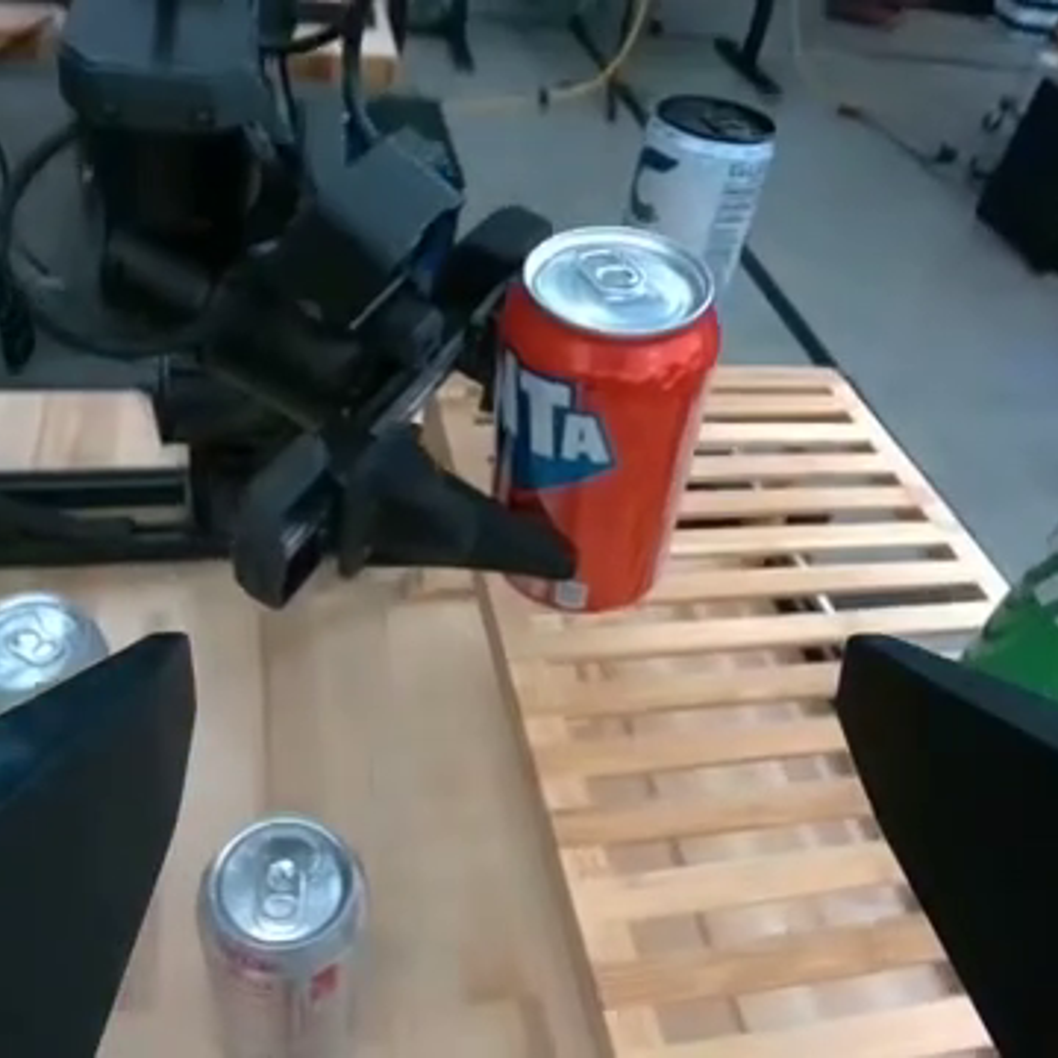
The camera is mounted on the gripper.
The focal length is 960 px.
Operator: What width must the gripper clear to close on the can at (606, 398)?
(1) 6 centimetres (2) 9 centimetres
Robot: (1)
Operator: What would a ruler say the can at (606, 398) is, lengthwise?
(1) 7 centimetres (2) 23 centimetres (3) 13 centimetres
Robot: (3)
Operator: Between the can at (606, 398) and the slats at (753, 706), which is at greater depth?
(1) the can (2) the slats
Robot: (2)
